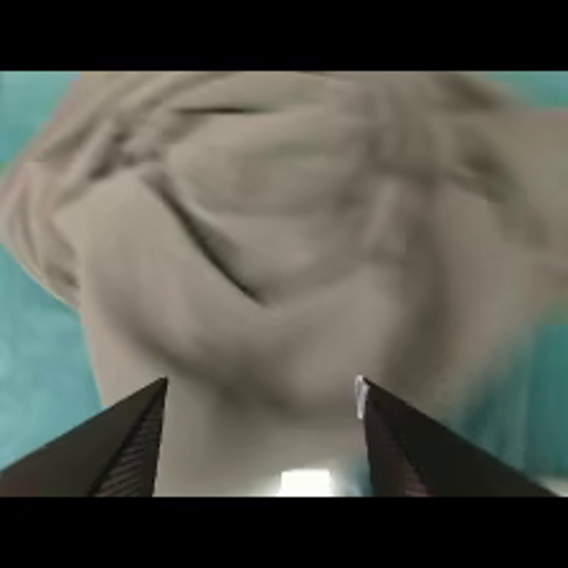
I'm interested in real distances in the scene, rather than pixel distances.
I'd like to know the distance between point <21, 275> and point <500, 394>. ~9.8 in
Of point <51, 374> and point <500, 394>, which lies nearer to the camera? point <500, 394>
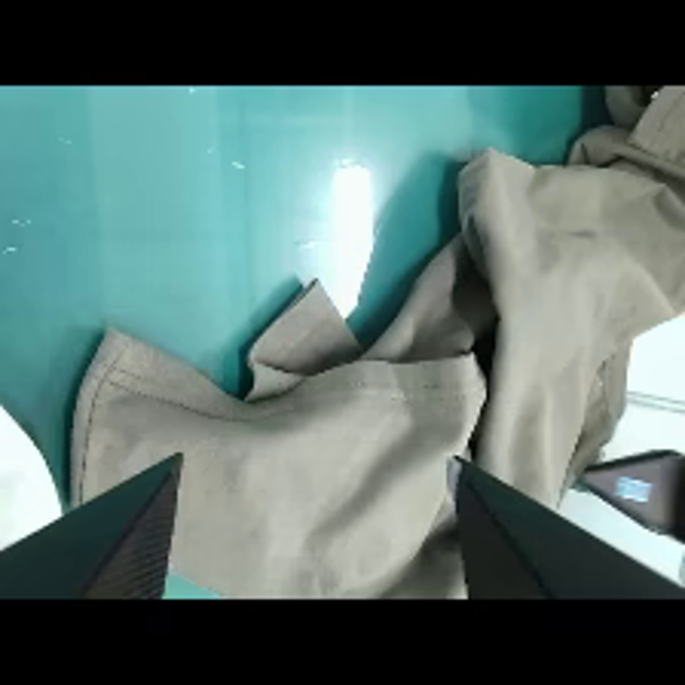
I'd like to know the distance between point <194, 295> and point <613, 191>. ~10.4 in
Of point <613, 191> and point <194, 295>, which lies nearer to the camera? point <194, 295>
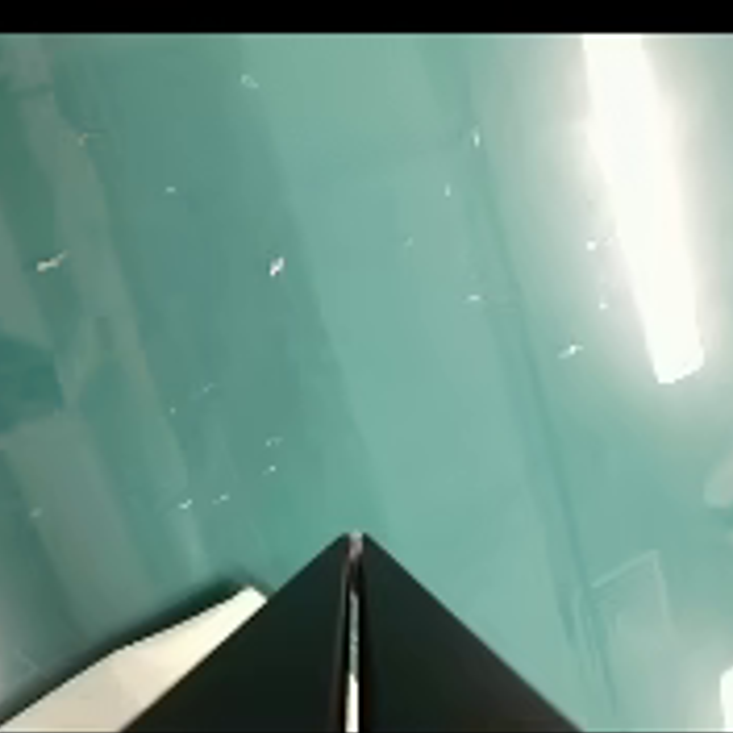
I'd like to know the distance between point <356, 389> and point <322, 193>. ~2.9 in
Of point <660, 626> and point <360, 239>, which lies nearer to the camera? point <360, 239>
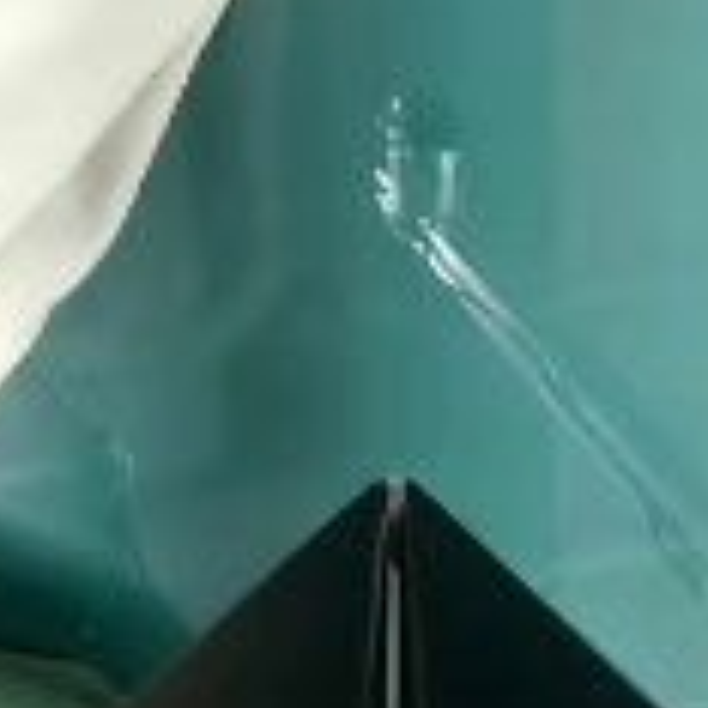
I'd like to know the distance between point <142, 299> and point <686, 293>. ~5.0 in
Of point <51, 360> and point <190, 33>, which lies nearer to the camera? point <190, 33>
